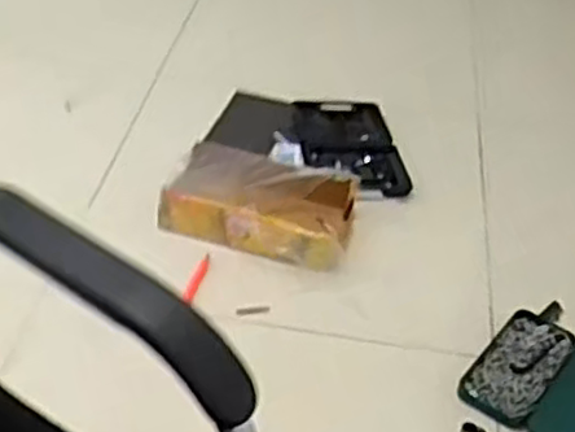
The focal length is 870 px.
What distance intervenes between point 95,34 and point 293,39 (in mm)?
528

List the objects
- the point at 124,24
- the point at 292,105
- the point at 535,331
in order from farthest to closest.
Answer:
the point at 124,24
the point at 292,105
the point at 535,331

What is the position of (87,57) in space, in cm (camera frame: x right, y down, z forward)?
(-48.7, -38.4, 212.9)

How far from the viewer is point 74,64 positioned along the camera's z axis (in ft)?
6.915

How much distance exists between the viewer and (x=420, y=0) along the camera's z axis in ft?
8.063

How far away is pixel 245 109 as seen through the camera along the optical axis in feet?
6.650

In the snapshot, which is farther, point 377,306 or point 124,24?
point 124,24

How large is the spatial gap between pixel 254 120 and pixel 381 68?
418 millimetres

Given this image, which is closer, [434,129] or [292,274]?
[292,274]

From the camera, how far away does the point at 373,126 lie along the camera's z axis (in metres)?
1.954

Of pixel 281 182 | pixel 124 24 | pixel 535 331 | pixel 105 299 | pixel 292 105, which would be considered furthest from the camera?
pixel 124 24

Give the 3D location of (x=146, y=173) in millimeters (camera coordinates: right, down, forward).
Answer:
(-299, -91, 1853)

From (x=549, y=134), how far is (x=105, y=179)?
101.0cm

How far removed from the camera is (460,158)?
2042 millimetres

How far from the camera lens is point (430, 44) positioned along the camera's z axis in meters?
2.268

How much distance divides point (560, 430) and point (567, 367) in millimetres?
122

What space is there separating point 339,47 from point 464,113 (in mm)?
419

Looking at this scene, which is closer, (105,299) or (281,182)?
(105,299)

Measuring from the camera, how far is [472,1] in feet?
7.688

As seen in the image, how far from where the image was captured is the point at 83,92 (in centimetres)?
202.6

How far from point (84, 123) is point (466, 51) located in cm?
96.6

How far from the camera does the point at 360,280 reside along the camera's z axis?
1.581m

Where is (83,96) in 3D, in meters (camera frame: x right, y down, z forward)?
(-0.468, -0.273, 2.008)
